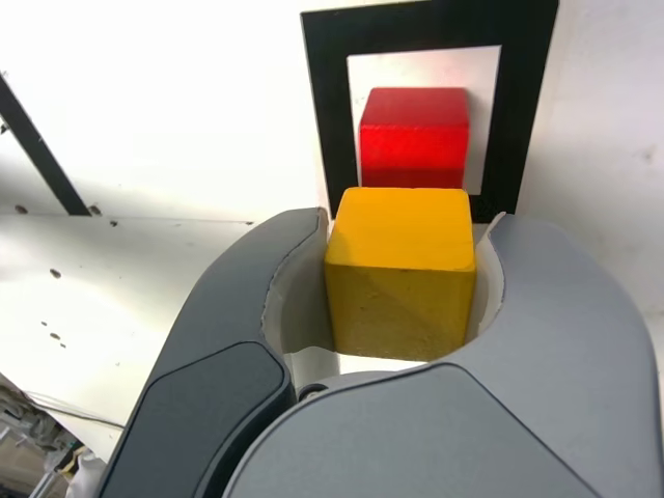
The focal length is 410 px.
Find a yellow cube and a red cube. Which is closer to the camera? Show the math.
Yellow cube: at (399, 256), depth ≈ 10.6 cm
Red cube: at (413, 129), depth ≈ 14.7 cm
Depths: 10.6 < 14.7
Closer: yellow cube
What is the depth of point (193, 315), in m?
0.08
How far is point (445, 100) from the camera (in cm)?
16.3
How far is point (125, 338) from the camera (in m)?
0.39
